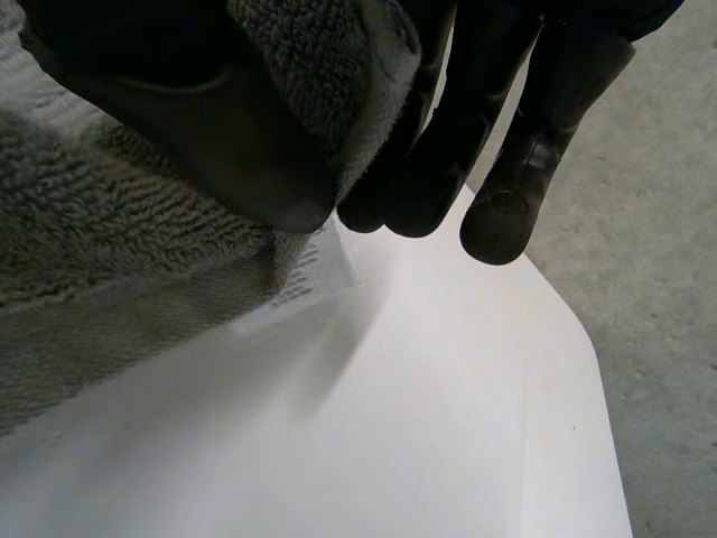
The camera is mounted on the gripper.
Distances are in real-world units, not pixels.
How far is the point at x=571, y=411 to the point at x=353, y=408? Round it. Answer in a sentence.
The distance of the point at x=571, y=411 from the point at x=353, y=408 is about 10 inches.
How far is the point at x=299, y=511 to the point at x=489, y=372? Round it. Answer in a sentence.
The distance of the point at x=299, y=511 from the point at x=489, y=372 is about 7 inches.
How far is the point at x=269, y=402 to the point at x=562, y=445? Round it. Answer in a sentence.
The distance of the point at x=269, y=402 from the point at x=562, y=445 is about 9 inches.
Tell me the distance from the camera to the point at x=353, y=408. Round it. Answer in a sentence.
The picture puts the point at x=353, y=408 at a depth of 7 inches.
Less than 6.3 inches from the camera: is that where the point at x=489, y=372 is?
no
